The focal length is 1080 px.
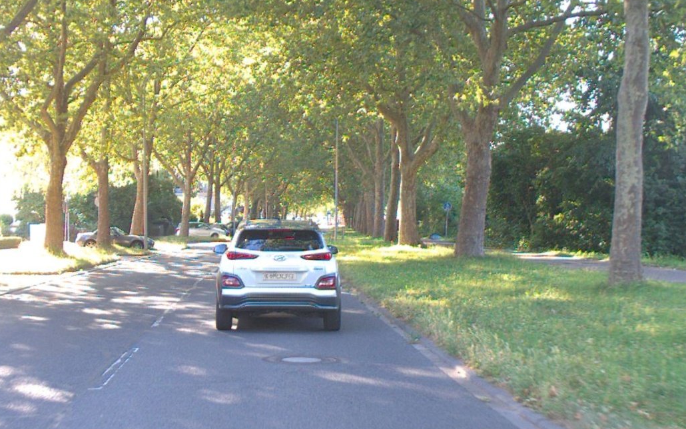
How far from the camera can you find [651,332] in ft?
40.0

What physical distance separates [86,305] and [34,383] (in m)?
9.60

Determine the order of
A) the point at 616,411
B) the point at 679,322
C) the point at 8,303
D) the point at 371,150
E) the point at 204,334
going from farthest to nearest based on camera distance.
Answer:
the point at 371,150 → the point at 8,303 → the point at 204,334 → the point at 679,322 → the point at 616,411

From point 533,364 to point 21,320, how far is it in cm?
936

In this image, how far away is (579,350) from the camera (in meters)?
11.3

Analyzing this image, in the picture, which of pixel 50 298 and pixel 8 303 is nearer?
pixel 8 303

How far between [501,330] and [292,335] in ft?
9.88

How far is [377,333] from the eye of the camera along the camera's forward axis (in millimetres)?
15207

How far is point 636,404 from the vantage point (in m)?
8.37

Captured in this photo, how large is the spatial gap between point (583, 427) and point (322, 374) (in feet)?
11.7

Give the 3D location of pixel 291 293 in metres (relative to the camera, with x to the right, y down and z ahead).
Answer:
(-0.70, 1.01, 14.52)

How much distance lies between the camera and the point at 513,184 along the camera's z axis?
5471cm

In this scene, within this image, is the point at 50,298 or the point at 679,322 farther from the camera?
the point at 50,298

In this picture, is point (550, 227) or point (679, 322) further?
point (550, 227)

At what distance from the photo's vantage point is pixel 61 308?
18718 mm

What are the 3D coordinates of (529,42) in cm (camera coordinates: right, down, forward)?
(626, -551, 3659)

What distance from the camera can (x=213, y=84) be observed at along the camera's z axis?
5970 centimetres

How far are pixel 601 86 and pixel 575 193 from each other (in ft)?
14.2

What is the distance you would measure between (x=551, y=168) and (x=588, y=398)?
4123 cm

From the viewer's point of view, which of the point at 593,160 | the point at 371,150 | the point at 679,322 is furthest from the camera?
the point at 371,150

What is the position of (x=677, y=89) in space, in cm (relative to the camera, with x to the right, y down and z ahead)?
(1115, -397, 3673)

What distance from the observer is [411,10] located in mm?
28362

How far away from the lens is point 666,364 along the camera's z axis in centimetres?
982
